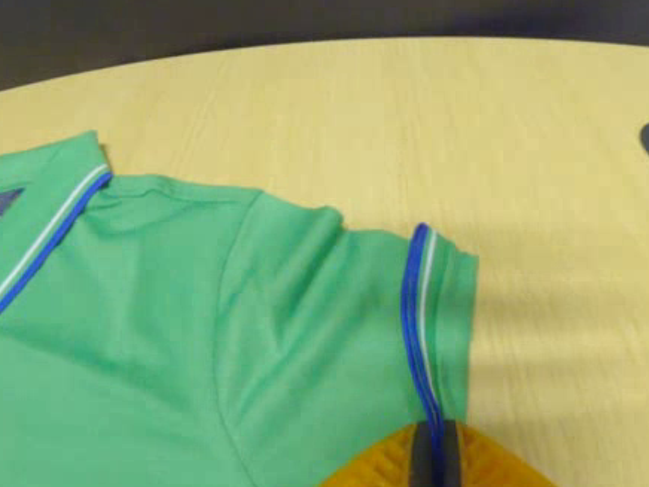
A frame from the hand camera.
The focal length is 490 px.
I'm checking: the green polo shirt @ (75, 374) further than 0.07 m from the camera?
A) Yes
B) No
A
